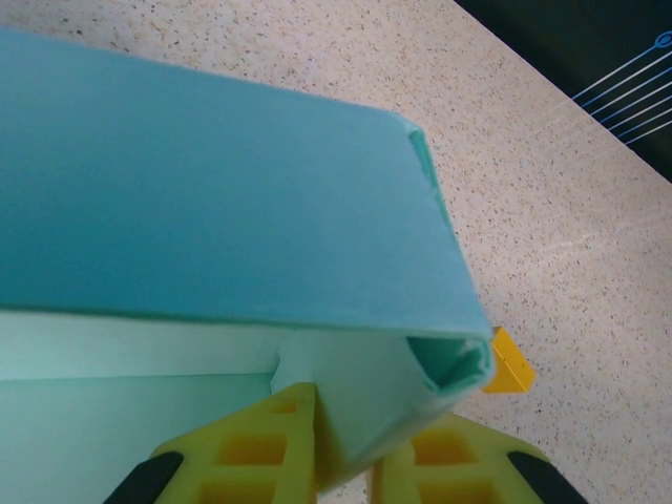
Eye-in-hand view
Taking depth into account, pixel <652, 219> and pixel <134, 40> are 548 millimeters apart.
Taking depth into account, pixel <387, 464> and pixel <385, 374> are 13 millimeters apart.
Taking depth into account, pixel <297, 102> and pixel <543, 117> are 418 millimeters apart.
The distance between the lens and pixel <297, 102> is 70 millimeters.
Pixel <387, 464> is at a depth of 61 millimeters.
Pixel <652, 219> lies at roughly 476 millimeters from the camera.
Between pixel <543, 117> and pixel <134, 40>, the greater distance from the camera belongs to pixel <543, 117>.
